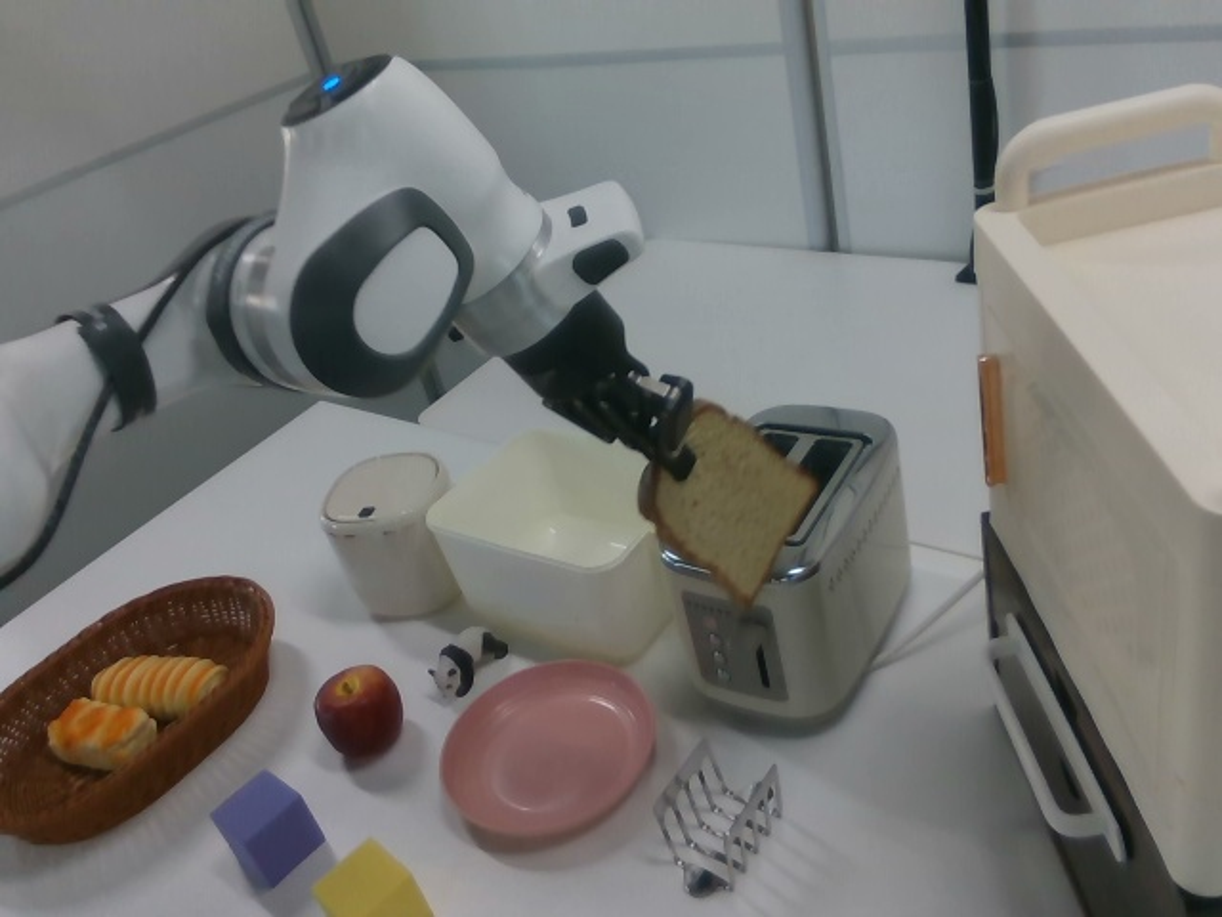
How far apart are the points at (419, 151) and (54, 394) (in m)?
0.224
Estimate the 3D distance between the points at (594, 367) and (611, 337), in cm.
2.3
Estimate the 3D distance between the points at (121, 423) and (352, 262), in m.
0.166
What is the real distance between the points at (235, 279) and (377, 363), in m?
0.097
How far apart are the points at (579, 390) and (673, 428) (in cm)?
7.0
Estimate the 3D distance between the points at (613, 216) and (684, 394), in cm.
12.8
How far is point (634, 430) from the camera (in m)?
0.775
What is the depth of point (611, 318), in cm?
73.1
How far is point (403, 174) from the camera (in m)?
0.607
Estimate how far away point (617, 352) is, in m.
0.731
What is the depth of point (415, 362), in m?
0.618
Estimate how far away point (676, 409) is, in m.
0.737
